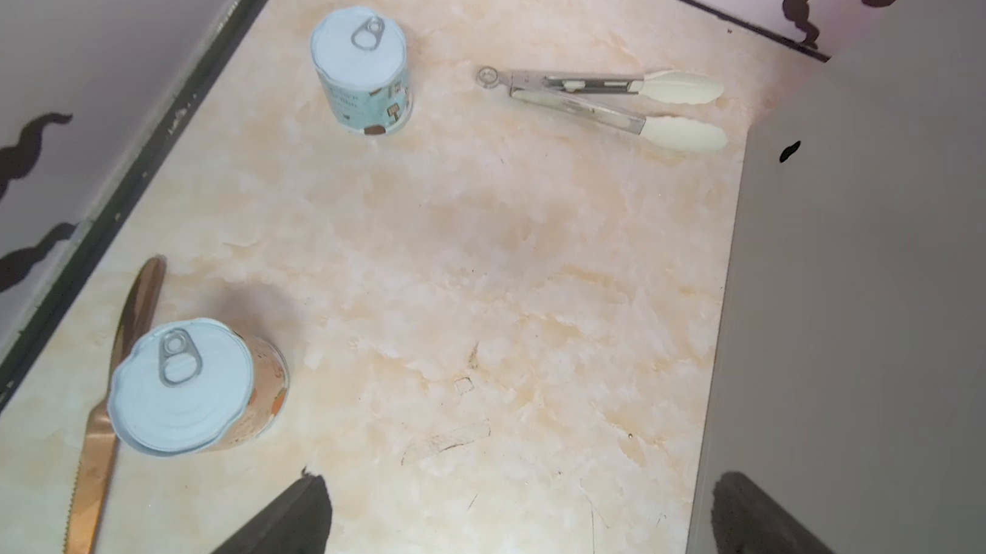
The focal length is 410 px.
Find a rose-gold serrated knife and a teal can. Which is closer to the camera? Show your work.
Rose-gold serrated knife: at (95, 469), depth ≈ 26.7 cm
Teal can: at (358, 41), depth ≈ 32.6 cm
Comparison: 26.7 < 32.6
Closer: rose-gold serrated knife
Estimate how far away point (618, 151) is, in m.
0.414
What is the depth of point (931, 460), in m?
0.187
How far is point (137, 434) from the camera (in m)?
0.229
